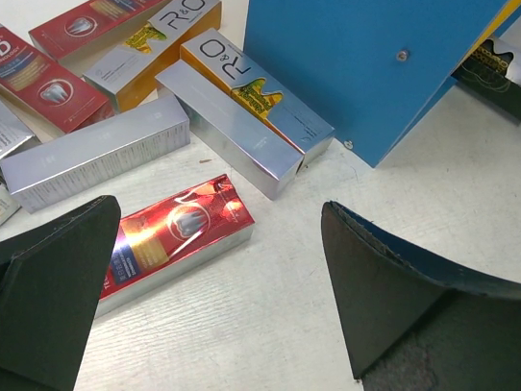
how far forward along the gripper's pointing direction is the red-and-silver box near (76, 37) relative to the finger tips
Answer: About 28 cm.
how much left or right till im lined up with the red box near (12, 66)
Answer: 22 cm to the left.
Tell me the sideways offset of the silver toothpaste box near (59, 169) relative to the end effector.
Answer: 15 cm to the left.
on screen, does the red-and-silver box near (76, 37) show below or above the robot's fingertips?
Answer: Above.
